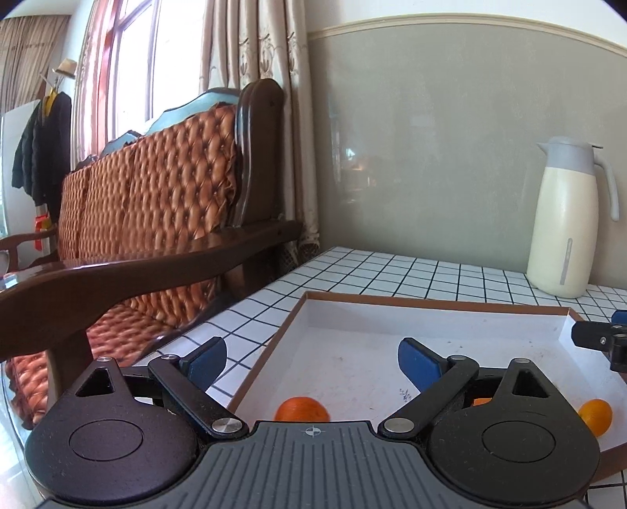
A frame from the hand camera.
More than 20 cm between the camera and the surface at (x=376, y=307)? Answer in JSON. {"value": true}
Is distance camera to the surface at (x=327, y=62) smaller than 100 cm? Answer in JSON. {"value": true}
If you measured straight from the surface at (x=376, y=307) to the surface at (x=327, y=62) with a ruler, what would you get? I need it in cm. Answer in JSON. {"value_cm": 61.4}
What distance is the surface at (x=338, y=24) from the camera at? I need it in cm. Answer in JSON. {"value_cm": 54.0}
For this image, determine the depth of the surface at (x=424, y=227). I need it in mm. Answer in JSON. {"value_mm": 604}
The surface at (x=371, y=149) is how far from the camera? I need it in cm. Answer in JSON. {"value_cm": 61.1}
